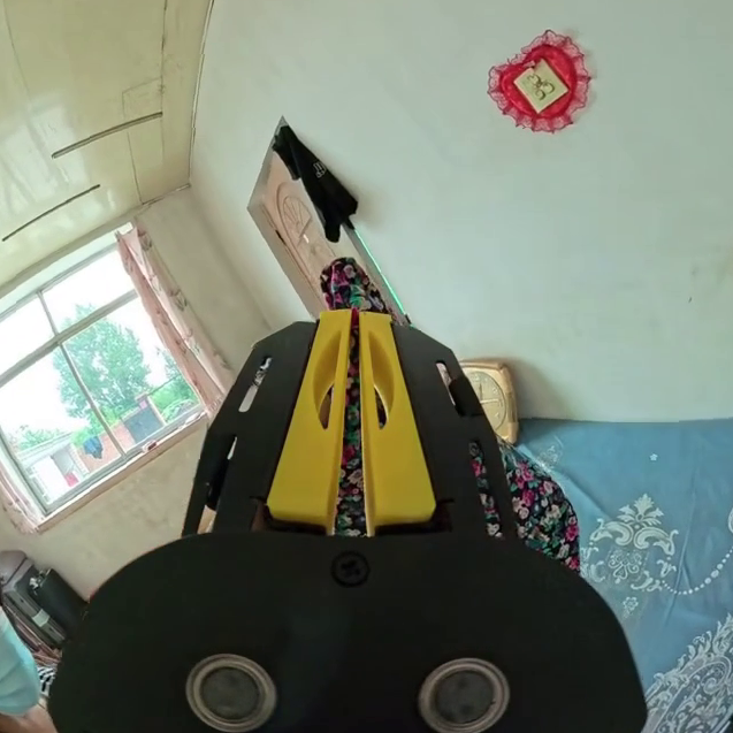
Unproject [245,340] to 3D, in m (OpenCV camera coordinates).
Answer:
(-1.058, -0.218, 2.707)

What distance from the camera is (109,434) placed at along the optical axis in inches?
96.49

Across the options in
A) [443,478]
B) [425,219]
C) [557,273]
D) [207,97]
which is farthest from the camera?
[207,97]

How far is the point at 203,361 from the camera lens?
2.501m

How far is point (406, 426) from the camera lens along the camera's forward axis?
0.256 ft

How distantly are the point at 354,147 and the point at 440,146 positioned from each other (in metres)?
0.347

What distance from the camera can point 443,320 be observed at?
3.826 ft

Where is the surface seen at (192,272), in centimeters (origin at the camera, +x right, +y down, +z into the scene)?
(-150.4, -78.5, 246.3)

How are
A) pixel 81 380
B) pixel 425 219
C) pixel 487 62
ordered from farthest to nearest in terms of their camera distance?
pixel 81 380 → pixel 425 219 → pixel 487 62

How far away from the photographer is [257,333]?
109.74 inches

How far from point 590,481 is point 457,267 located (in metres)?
0.739

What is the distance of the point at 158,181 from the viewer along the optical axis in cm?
206.6

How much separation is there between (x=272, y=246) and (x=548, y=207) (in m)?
1.659

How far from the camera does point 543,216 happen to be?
2.153 ft

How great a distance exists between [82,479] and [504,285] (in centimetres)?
371.1

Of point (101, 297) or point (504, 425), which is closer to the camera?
point (504, 425)

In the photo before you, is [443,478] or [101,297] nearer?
[443,478]

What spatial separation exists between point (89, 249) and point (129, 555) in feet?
9.607

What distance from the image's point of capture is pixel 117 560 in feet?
7.468

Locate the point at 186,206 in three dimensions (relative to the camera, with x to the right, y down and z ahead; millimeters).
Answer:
(-1616, -1396, 2387)

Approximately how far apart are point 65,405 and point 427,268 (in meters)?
3.348

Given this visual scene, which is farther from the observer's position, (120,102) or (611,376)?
(120,102)

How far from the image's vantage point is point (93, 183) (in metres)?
1.556
